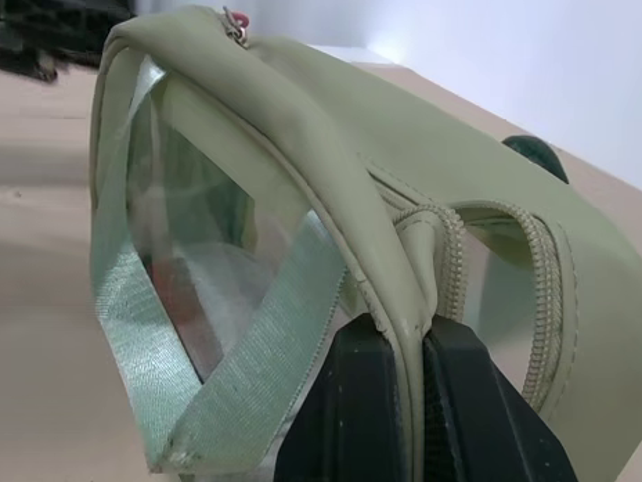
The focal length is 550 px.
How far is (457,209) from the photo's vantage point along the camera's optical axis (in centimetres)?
10.8

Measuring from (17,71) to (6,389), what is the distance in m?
0.169

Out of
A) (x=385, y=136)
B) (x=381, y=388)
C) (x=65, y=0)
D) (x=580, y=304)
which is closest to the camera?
(x=381, y=388)

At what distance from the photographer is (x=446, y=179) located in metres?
0.121

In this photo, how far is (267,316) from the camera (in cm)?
12.0

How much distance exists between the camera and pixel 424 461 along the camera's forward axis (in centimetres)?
7.1

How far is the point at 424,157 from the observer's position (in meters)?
0.130

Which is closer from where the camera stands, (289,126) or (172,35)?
(289,126)

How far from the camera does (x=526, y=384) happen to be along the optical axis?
0.311 ft

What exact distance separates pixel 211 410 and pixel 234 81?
8.1 cm

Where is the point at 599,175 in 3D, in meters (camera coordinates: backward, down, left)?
(-0.675, -0.083, -0.351)

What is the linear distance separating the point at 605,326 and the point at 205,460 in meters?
0.091

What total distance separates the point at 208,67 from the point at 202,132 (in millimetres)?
21

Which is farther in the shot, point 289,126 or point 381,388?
point 289,126

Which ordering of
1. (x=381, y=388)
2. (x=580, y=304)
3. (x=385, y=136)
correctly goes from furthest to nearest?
(x=385, y=136)
(x=580, y=304)
(x=381, y=388)

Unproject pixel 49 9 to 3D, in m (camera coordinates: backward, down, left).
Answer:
(-0.280, -0.114, 0.134)

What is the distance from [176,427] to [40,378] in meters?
0.148

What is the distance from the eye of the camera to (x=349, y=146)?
0.386 feet

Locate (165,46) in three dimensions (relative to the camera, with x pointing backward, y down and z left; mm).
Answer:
(-176, -60, 48)

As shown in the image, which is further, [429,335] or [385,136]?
[385,136]

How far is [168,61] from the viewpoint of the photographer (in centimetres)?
17.6

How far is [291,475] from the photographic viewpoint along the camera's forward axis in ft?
0.202

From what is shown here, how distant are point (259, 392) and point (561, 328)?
0.063 meters
